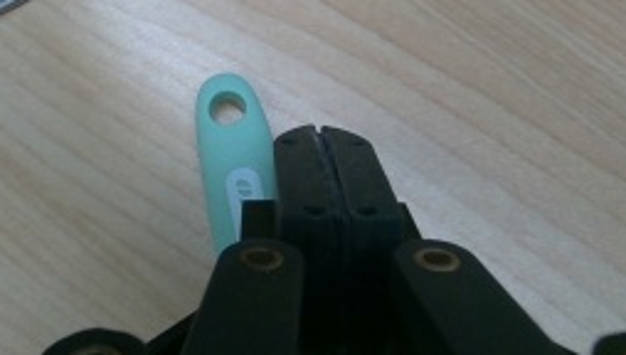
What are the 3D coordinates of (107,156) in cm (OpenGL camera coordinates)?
(-4.6, 0.5, -11.8)

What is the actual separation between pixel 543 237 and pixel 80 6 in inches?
4.68

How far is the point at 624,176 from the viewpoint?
0.405 ft

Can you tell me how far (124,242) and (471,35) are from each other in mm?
92

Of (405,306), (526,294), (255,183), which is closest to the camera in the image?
(405,306)

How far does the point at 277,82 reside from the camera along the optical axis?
0.123 m

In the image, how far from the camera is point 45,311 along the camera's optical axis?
11.2 cm

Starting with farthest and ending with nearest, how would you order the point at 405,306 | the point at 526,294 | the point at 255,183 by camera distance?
1. the point at 526,294
2. the point at 255,183
3. the point at 405,306

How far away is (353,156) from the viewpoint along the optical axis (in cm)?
9.1

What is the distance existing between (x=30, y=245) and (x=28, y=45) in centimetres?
4.7

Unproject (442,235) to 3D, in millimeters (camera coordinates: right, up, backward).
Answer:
(28, -12, -119)

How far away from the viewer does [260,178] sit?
96 mm

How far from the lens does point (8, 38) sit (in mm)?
121

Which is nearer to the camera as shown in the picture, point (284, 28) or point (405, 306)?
point (405, 306)

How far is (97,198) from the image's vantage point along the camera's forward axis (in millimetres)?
116

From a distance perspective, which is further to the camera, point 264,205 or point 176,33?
point 176,33

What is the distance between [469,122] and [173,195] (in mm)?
68

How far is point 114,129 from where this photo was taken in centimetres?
11.9

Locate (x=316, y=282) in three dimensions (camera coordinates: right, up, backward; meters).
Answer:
(0.000, -0.015, -0.078)

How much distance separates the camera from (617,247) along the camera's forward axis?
0.121 meters

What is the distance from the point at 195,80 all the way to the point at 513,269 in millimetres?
81

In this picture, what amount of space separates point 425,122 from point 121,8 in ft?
0.251
